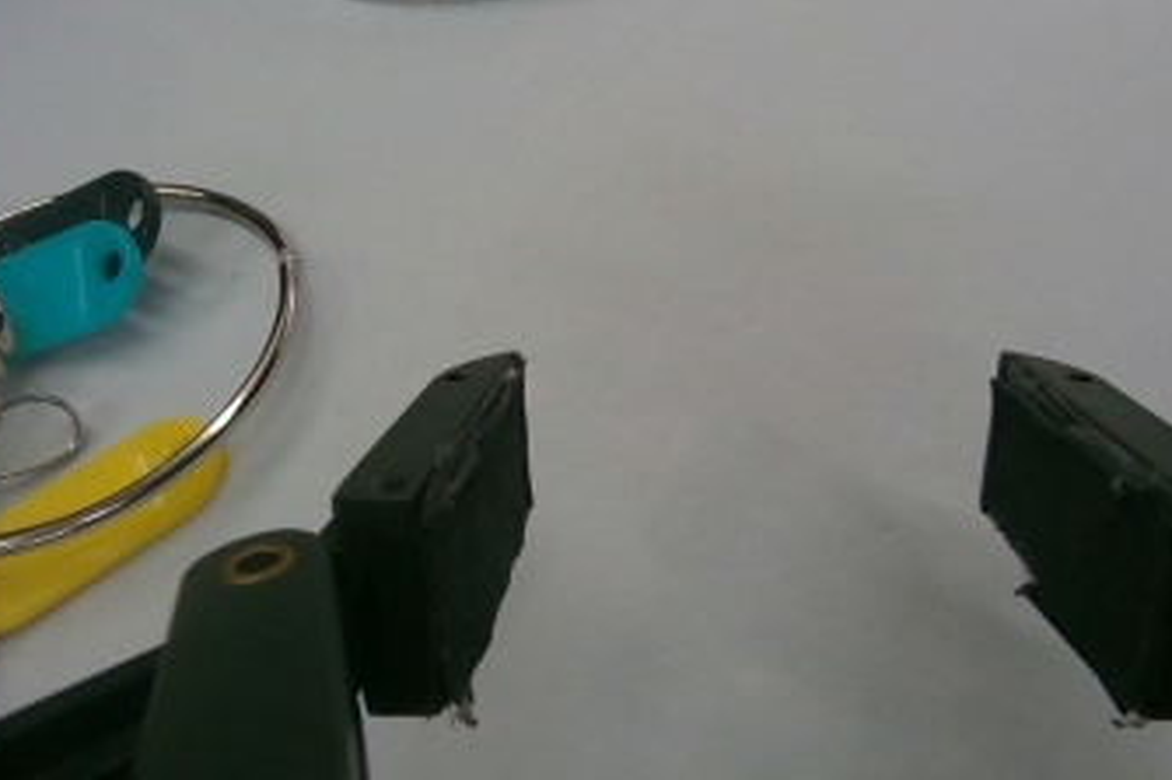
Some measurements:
the teal tag @ [68, 281]–the yellow tag @ [15, 585] distance - 5.8 centimeters
the teal tag @ [68, 281] max extent - 2.9 centimeters
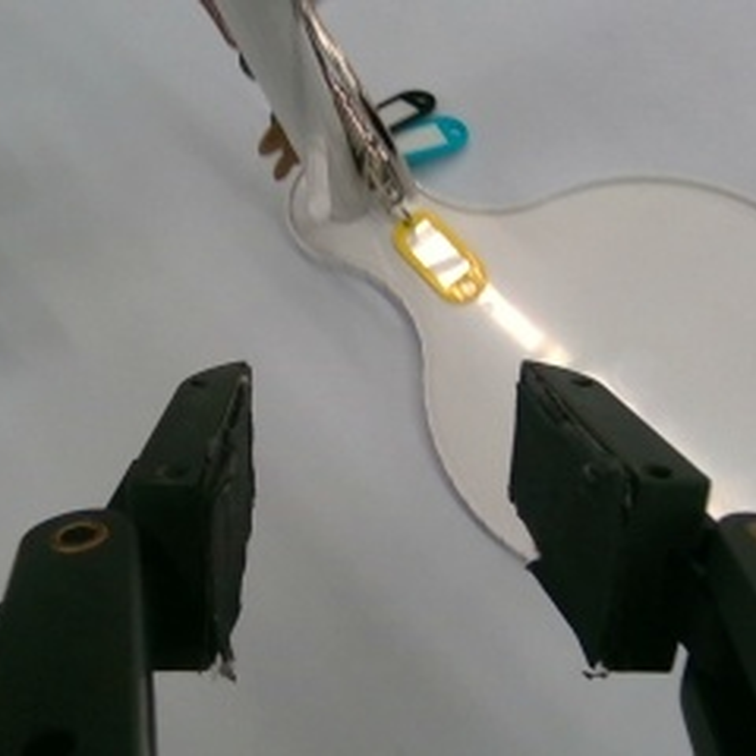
the yellow tag @ [433, 247] max extent - 4.6 centimeters
